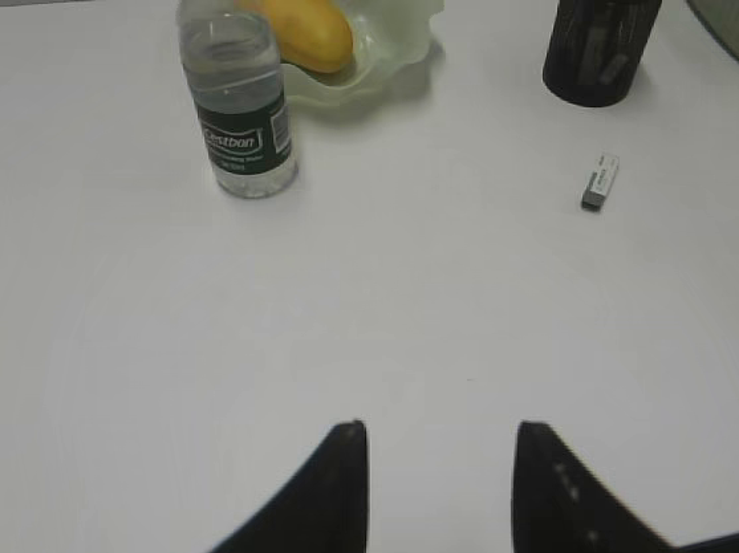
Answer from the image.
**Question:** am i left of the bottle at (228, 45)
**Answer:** no

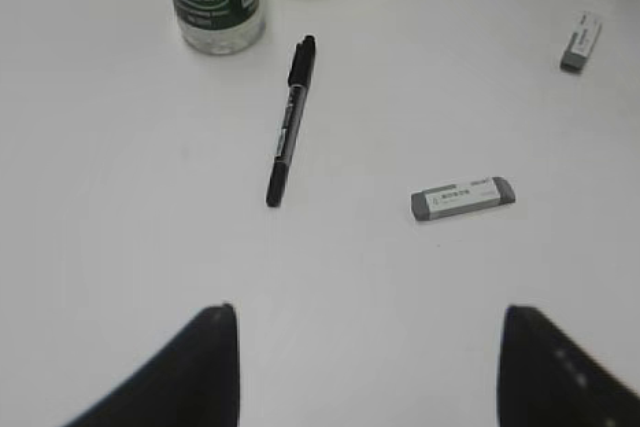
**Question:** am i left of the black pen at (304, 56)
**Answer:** no

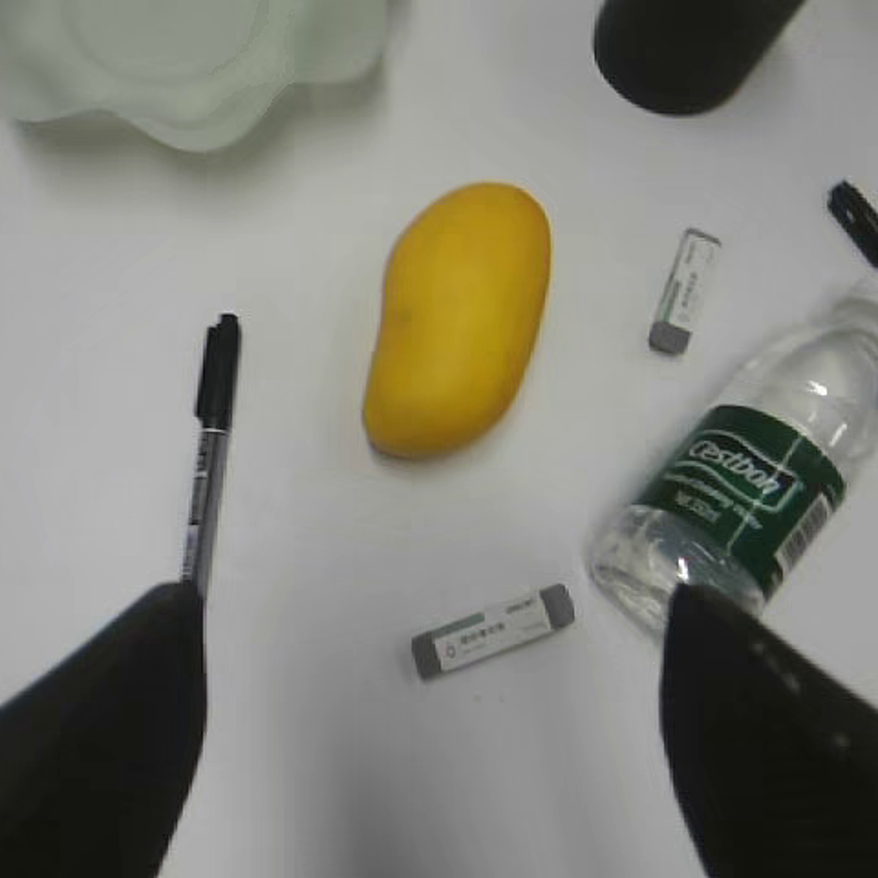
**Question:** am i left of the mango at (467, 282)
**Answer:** yes

